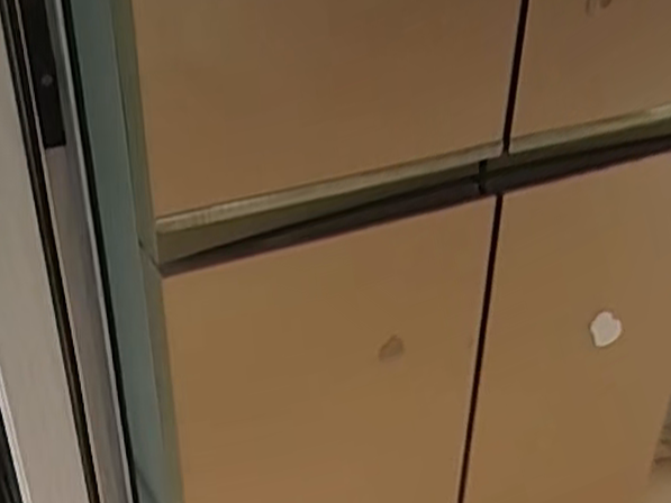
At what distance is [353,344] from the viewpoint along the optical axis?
1084mm

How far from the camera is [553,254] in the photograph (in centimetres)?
111.7

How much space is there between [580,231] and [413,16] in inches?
17.30

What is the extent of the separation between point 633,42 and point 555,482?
698 millimetres

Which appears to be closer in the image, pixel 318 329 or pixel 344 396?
pixel 318 329

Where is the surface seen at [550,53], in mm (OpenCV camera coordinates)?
(243, -225, 1014)

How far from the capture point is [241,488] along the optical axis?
1273mm

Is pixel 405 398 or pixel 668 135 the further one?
pixel 405 398

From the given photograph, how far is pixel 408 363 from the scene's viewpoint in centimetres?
113.5

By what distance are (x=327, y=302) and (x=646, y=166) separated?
41.2 cm

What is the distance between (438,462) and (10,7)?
0.94m

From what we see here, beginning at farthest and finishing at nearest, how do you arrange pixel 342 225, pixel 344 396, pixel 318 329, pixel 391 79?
pixel 344 396 > pixel 318 329 > pixel 342 225 > pixel 391 79

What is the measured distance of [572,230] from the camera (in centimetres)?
109.5

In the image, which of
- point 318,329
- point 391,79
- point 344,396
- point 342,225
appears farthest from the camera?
point 344,396

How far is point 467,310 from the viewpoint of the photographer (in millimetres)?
1096

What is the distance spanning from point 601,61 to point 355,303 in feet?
1.32

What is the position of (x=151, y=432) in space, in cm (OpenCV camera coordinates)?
(-26.6, 26.2, 124.0)

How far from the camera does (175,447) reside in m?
1.24

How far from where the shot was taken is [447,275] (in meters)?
1.04

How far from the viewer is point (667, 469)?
1.68 metres

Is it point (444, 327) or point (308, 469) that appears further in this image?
point (308, 469)

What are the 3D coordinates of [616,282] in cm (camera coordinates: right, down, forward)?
(37.2, 4.2, 118.0)

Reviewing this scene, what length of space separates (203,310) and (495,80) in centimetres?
41.2
